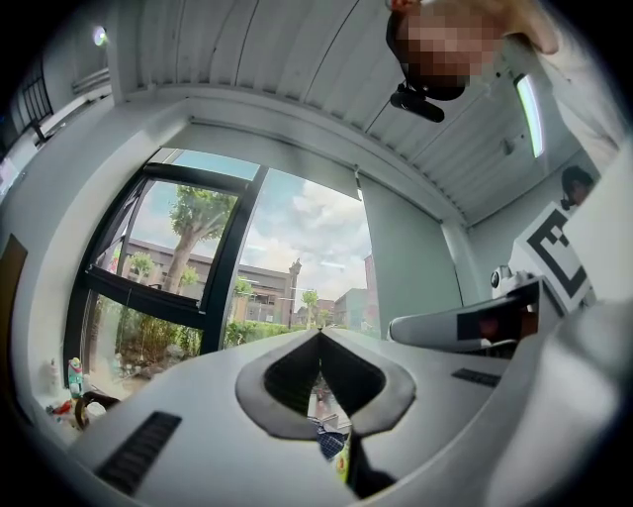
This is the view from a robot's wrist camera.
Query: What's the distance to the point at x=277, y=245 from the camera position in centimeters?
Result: ~82 centimetres
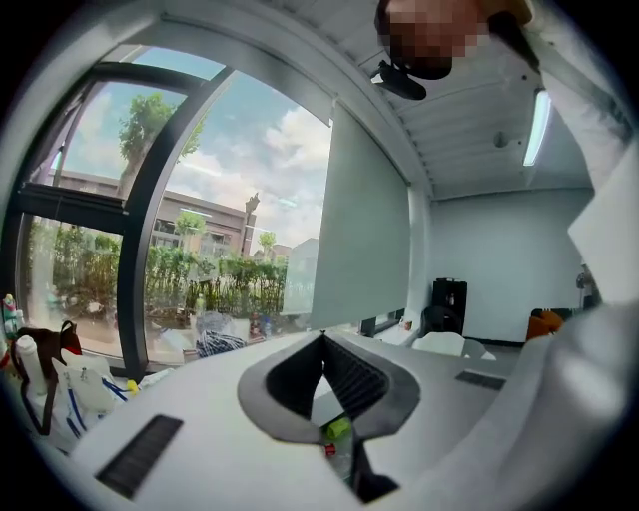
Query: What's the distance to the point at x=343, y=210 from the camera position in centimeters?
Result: ~102 centimetres
